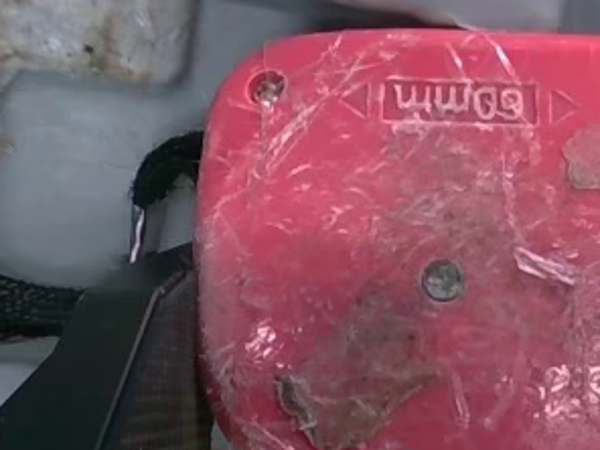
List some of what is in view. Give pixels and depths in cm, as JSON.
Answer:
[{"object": "red tape measure", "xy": [457, 303], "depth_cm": 8.4}]

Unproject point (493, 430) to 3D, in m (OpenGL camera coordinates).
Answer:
(0.020, -0.022, -0.083)

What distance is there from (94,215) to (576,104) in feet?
0.207

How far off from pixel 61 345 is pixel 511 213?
0.047 meters

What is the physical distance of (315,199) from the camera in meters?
0.087

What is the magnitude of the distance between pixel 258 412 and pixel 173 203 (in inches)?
1.37

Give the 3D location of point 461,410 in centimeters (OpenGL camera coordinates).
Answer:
(1.7, -1.9, -8.3)

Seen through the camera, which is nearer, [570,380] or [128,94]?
[570,380]

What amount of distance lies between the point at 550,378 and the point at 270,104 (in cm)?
4.3

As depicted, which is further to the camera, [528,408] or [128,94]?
[128,94]

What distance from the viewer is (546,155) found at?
8.5 cm

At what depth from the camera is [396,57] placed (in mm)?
89

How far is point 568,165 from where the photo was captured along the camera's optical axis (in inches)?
3.35

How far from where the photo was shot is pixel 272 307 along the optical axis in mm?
87

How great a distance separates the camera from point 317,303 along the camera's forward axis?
3.38 inches

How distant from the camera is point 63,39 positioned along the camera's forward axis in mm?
101

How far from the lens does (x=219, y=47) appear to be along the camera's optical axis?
0.104 metres
